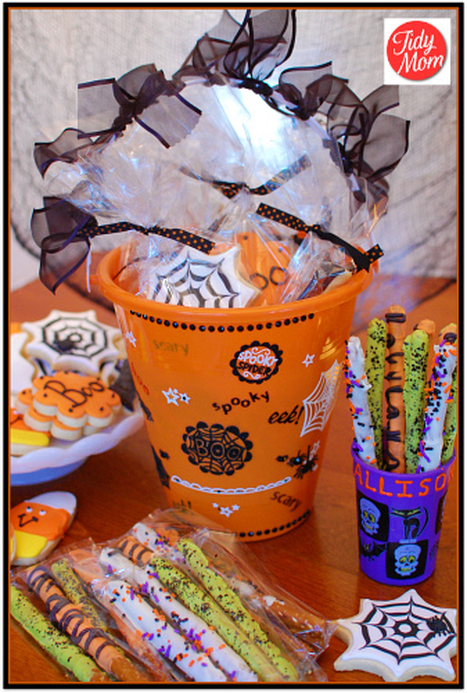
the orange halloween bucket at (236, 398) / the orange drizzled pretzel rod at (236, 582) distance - 5.0 inches.
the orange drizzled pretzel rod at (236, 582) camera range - 26.3 inches.
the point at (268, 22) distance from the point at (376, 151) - 4.7 inches.
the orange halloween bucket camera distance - 26.7 inches.
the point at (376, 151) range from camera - 28.0 inches.
